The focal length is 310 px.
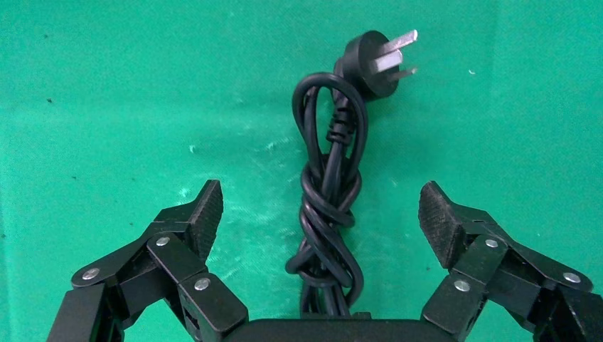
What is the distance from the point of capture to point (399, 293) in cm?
18.2

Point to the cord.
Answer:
(330,206)

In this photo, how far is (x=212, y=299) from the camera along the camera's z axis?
0.082 metres

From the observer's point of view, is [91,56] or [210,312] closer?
[210,312]

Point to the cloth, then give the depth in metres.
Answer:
(107, 107), 0.180 metres

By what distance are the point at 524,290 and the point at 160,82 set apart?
19.4cm

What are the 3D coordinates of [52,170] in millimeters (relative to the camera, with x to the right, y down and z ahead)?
(-153, -3, 189)

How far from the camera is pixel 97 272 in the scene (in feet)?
0.313

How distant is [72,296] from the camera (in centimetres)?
8.5

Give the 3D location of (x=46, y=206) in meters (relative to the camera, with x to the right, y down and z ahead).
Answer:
(-0.160, 0.020, 0.192)

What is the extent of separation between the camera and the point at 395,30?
0.533ft

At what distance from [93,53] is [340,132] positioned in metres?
0.150

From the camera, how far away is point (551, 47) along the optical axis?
158 mm

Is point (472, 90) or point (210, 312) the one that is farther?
point (472, 90)

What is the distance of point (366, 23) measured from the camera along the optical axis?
163mm

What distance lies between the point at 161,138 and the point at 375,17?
137 millimetres

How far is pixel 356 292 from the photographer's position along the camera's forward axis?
0.163 meters

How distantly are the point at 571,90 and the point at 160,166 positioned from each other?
228 millimetres
